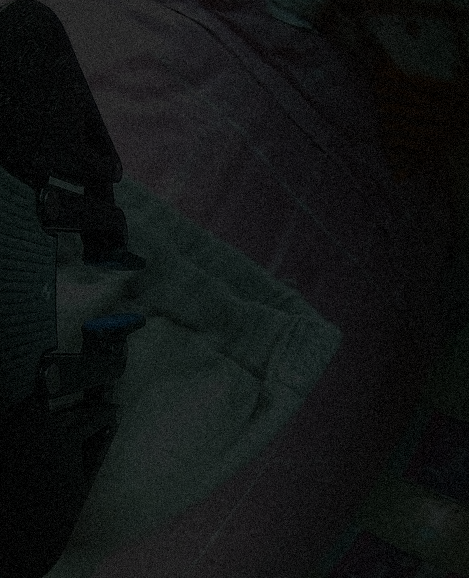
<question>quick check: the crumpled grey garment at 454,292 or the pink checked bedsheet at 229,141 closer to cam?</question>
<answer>the pink checked bedsheet</answer>
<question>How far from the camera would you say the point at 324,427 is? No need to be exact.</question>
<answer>0.42 metres</answer>
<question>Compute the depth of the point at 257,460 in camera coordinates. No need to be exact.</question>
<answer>0.33 metres</answer>
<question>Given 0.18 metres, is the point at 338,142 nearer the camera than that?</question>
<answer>no</answer>
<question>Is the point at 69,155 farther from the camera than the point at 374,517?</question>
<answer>no</answer>
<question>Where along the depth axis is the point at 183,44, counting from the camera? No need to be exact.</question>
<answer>0.20 metres</answer>
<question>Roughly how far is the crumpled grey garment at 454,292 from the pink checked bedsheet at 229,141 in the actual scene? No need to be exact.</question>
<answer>0.91 metres</answer>
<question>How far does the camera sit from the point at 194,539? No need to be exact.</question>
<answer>0.29 metres</answer>
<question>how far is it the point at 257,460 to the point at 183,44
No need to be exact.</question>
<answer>0.47 metres</answer>
